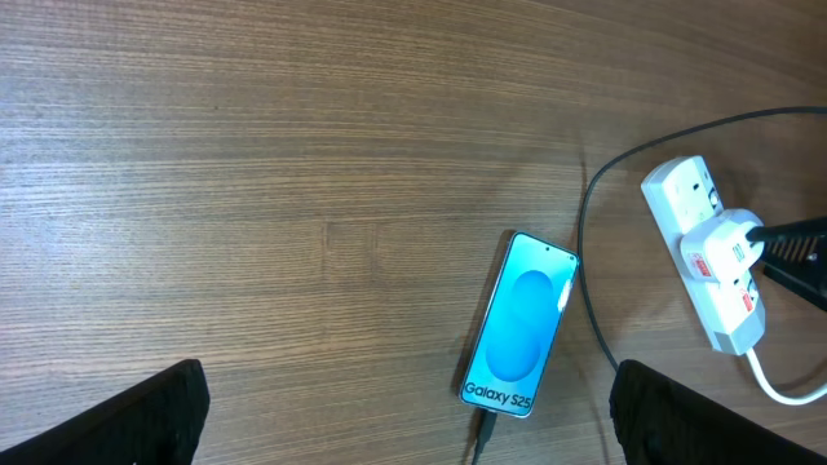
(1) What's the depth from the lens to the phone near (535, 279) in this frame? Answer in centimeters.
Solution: 35.1 cm
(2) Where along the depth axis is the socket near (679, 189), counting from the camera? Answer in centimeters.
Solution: 37.5 cm
